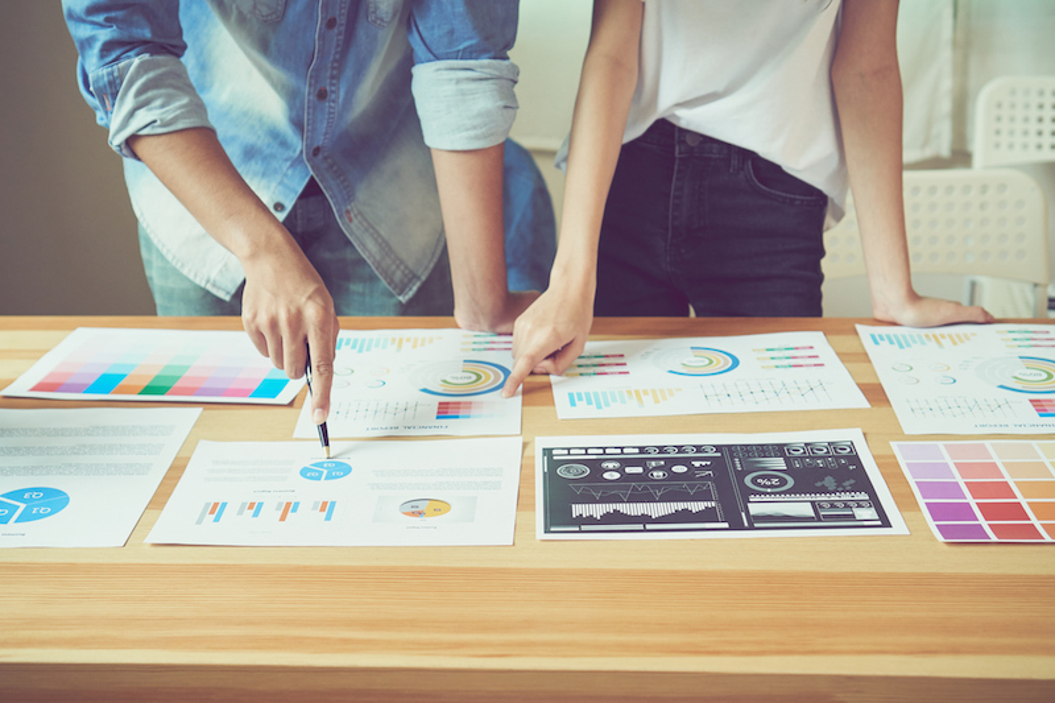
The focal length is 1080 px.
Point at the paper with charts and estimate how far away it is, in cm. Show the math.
Pixel: (347, 495)
Endpoints: (165, 505), (518, 487)
Apparent size = sqrt((518 - 165)^2 + (505 - 487)^2) = 353 px
Real size ≈ 29.0 cm
Depth = focal length * real size / apparent size = 1080 * 29.0 / 353 = 88.7 cm
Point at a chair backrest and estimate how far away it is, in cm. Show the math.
Pixel: (962, 227)
Endpoints: (824, 235), (1046, 224)
Apparent size = sqrt((1046 - 824)^2 + (235 - 224)^2) = 222 px
Real size ≈ 37.6 cm
Depth = focal length * real size / apparent size = 1080 * 37.6 / 222 = 182.9 cm
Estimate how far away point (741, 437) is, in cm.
95.3
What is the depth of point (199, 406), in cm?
103.7
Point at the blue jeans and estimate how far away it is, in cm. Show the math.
Pixel: (707, 231)
Endpoints: (604, 213), (823, 255)
Apparent size = sqrt((823 - 604)^2 + (255 - 213)^2) = 223 px
Real size ≈ 26.8 cm
Depth = focal length * real size / apparent size = 1080 * 26.8 / 223 = 129.8 cm
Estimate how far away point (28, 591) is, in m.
0.79
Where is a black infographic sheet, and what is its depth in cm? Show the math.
Pixel: (710, 487)
Endpoints: (536, 484), (886, 487)
Apparent size = sqrt((886 - 536)^2 + (487 - 484)^2) = 350 px
Real size ≈ 28.7 cm
Depth = focal length * real size / apparent size = 1080 * 28.7 / 350 = 88.6 cm
